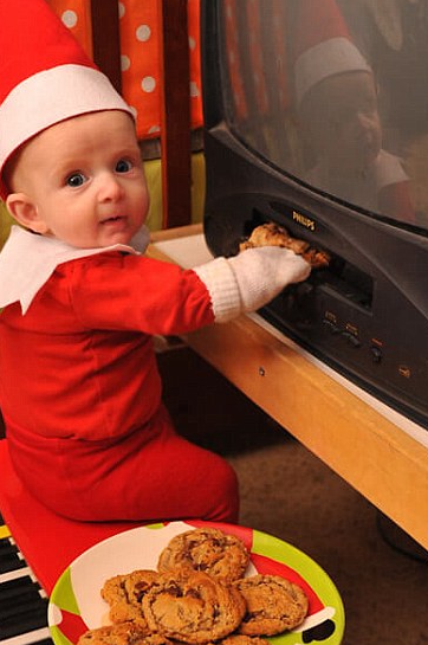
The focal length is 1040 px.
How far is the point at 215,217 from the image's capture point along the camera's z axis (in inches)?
49.0

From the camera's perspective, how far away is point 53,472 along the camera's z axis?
3.83 feet

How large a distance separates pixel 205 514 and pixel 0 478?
25 cm

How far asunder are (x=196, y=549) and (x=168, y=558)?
28 millimetres

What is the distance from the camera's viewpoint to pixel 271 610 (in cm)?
93

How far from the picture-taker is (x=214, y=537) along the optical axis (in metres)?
1.01

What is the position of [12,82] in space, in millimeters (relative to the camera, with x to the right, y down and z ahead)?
(-211, -252, 1082)

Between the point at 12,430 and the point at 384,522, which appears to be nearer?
the point at 12,430

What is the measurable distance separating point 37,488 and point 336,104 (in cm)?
55

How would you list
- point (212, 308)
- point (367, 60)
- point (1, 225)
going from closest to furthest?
point (367, 60) → point (212, 308) → point (1, 225)

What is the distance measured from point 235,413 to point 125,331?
0.57 meters

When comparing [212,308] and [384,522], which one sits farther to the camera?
[384,522]

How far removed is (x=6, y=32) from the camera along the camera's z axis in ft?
3.58

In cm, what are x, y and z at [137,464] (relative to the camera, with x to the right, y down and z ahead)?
(-9, 16, 117)

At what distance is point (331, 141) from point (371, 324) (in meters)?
0.18

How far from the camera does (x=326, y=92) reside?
0.97 m

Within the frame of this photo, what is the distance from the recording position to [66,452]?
1.16 m

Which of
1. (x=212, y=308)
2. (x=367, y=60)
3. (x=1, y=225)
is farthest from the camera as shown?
(x=1, y=225)

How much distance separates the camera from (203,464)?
1201 millimetres

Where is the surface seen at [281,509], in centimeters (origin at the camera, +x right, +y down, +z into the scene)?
(10, 28, 159)

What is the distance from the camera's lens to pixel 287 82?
3.40 feet

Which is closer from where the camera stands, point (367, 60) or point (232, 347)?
point (367, 60)

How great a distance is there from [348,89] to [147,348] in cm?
40
